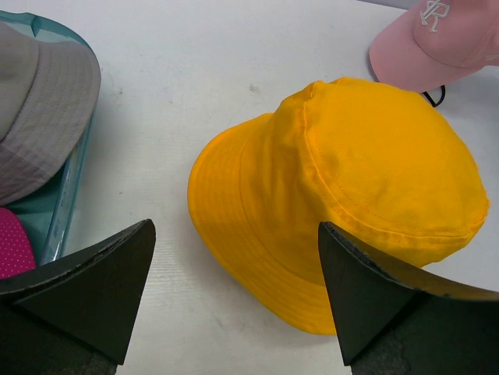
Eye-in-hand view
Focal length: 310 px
(1) Report fingertip-to-grey bucket hat seen at (40, 117) range. Answer in m. No need to be exact.
Solution: It measures 0.22 m.
(2) Report fingertip-to-yellow bucket hat seen at (343, 187) range. Answer in m. No need to be exact.
Solution: It measures 0.07 m.
(3) Report fingertip-to-translucent teal tray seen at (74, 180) range. Answer in m. No need to be exact.
Solution: It measures 0.20 m.
(4) Report fingertip-to-magenta cap range. Answer in m. No need to be exact.
Solution: It measures 0.22 m.
